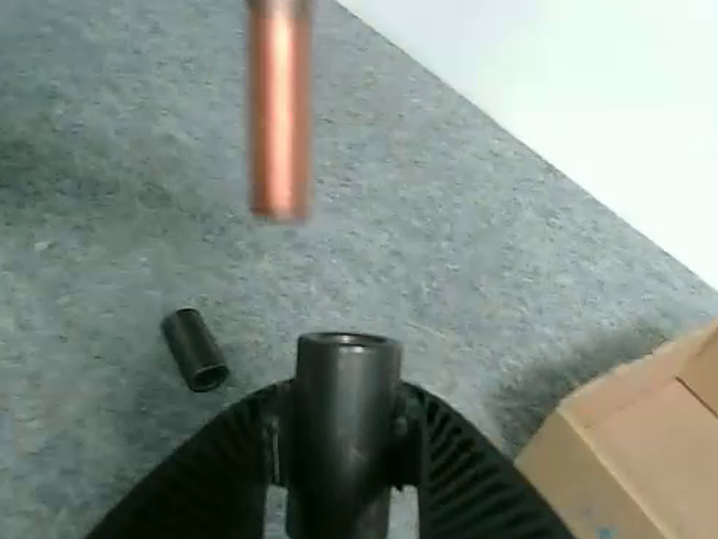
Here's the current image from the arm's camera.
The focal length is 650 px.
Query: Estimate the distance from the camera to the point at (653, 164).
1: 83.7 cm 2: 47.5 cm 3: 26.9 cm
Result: 2
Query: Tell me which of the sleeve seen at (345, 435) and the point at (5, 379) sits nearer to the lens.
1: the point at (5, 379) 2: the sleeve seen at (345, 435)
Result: 2
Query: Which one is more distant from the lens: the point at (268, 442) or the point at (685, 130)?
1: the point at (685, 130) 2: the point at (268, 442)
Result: 1
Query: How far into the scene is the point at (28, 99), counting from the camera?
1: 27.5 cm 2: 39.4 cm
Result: 2
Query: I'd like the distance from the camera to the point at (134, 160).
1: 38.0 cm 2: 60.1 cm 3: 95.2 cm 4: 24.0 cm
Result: 1
